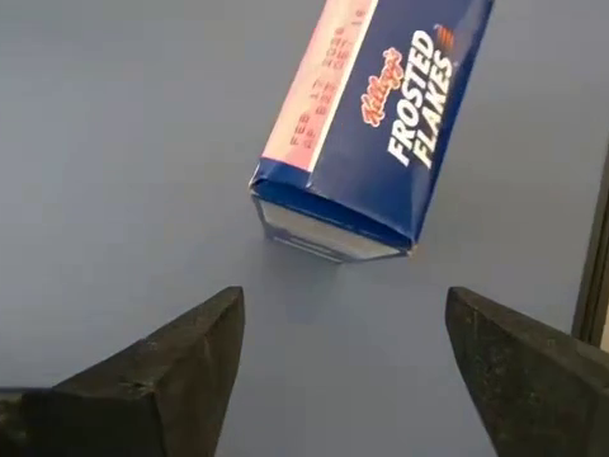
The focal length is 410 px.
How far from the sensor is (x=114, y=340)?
0.206 meters

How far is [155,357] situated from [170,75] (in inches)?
7.51

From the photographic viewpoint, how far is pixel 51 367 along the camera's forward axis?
0.202m

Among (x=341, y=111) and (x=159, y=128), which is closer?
(x=341, y=111)

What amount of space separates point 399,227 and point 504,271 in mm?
158

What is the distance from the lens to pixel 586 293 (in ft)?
0.745

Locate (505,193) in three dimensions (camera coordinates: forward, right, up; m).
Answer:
(0.229, 0.113, 0.020)

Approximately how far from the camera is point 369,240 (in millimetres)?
103

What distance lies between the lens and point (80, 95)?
0.216 m

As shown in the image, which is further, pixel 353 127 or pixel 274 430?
pixel 274 430

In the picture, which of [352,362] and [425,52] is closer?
[425,52]

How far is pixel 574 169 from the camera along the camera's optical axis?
0.234 metres

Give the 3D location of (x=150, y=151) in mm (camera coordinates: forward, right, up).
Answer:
(216, -81, 40)

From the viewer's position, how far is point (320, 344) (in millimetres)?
213

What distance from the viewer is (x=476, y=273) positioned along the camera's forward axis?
223 mm

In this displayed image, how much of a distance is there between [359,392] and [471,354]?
0.134 meters

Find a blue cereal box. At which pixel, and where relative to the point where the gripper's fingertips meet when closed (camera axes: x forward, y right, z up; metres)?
[369, 121], offset (-0.013, 0.004, 0.045)

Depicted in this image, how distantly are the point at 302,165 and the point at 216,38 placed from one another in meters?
0.167
